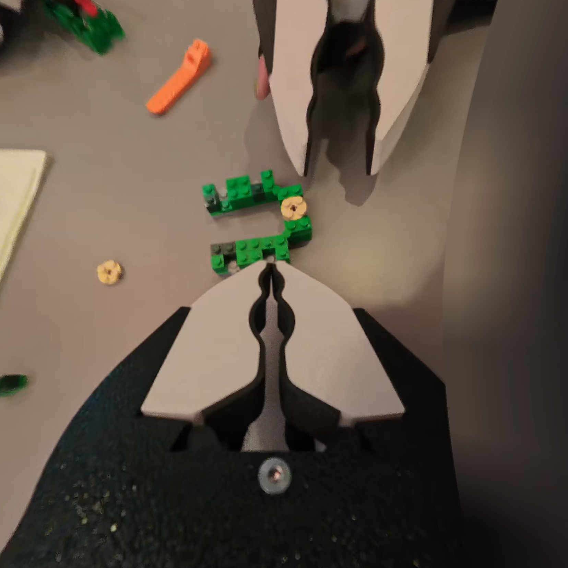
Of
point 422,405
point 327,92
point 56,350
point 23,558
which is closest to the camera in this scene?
point 23,558

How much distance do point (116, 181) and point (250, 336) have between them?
0.198m

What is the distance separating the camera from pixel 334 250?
0.182 metres

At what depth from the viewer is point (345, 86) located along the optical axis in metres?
0.218

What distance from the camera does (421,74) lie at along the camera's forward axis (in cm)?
14.3

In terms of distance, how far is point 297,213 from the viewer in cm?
17.2

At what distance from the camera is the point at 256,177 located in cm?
20.2

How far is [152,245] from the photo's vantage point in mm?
192

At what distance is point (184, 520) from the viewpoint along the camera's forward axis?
44 mm

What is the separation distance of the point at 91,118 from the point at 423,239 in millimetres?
282

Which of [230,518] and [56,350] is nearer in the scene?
[230,518]

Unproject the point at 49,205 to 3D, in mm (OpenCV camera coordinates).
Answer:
(-184, -62, 207)

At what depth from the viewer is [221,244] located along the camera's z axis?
0.172 meters

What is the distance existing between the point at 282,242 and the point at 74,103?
0.237 meters

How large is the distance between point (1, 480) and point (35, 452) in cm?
2.4

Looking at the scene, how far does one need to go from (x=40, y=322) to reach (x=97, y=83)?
0.213 m

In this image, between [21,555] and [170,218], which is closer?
[21,555]

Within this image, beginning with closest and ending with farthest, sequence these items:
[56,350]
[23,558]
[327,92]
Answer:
[23,558] → [56,350] → [327,92]

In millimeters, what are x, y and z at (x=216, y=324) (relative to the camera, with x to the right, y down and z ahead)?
(-22, 13, 88)

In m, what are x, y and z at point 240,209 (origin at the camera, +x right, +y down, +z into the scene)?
(-0.031, -0.052, 0.191)

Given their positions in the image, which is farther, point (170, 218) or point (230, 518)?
point (170, 218)

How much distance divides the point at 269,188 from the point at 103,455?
16.1cm

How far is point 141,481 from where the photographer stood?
0.048 metres
